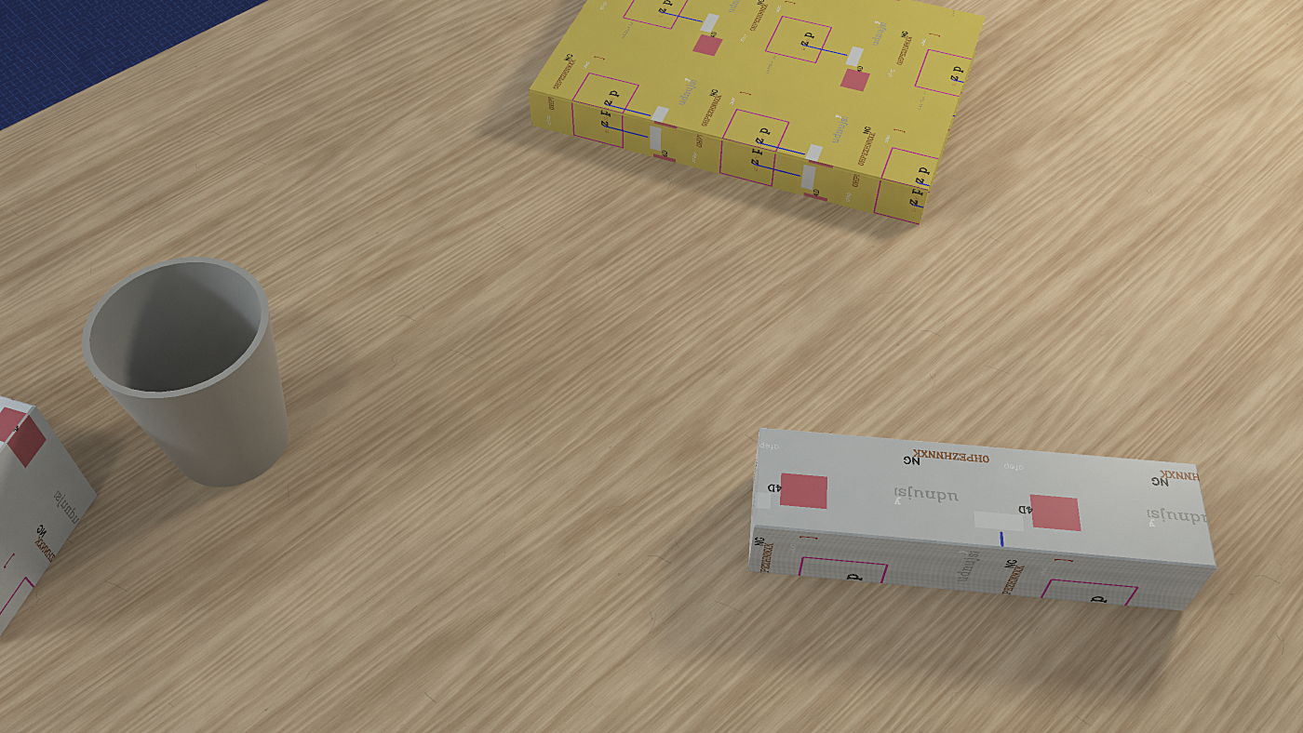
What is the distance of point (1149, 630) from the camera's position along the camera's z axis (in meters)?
0.500

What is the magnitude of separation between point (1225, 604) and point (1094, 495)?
0.249ft

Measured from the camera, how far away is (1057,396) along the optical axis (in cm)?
57.0

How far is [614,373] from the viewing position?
0.578 meters

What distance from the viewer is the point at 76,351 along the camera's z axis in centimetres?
58.5

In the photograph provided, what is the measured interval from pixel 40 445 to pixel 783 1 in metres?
0.456

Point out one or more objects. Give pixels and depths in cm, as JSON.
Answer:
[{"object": "cup", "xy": [190, 346], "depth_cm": 53.9}, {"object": "book", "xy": [770, 91], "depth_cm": 66.1}]

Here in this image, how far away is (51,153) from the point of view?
66.7 cm

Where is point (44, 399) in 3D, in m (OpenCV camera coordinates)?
(-0.280, 0.015, 0.568)

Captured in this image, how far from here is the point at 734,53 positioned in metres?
0.680

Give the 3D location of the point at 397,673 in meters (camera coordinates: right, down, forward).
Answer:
(-0.101, 0.122, 0.488)

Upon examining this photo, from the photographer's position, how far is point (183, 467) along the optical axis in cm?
52.8

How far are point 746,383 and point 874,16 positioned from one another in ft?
0.842

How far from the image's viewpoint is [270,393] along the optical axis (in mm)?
512

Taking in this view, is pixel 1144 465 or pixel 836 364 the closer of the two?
pixel 1144 465

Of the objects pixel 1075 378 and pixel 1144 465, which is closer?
pixel 1144 465

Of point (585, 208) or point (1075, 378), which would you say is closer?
point (1075, 378)

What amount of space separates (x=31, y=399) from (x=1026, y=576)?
44.8cm
